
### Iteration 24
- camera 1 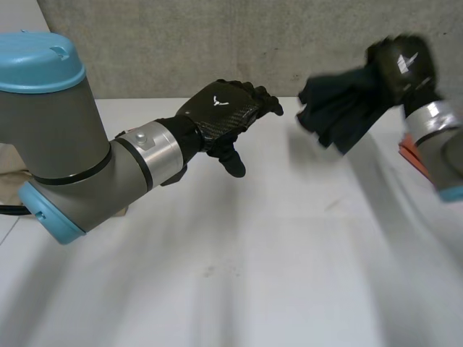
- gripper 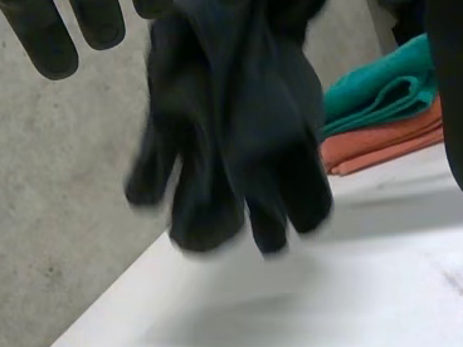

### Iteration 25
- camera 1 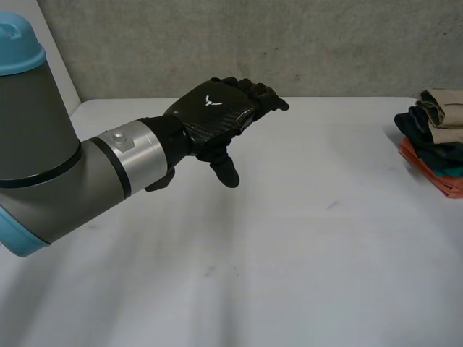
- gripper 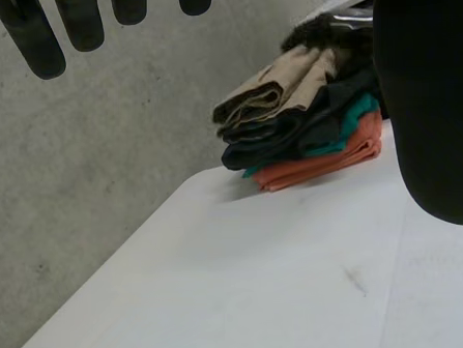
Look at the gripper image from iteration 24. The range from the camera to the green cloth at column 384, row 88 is 23.1 inches.
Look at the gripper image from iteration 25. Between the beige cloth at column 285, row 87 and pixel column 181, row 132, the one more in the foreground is the beige cloth at column 285, row 87.
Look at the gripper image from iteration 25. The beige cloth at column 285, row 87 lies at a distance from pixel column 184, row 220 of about 12.3 inches.
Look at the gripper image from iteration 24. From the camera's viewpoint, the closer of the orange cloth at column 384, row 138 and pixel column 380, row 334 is pixel column 380, row 334.
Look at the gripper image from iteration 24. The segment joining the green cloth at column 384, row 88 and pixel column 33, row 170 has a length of 18.7 inches.
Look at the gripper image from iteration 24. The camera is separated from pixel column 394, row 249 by 17.9 inches.
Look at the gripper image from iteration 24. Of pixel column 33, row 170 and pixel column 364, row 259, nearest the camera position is pixel column 364, row 259.
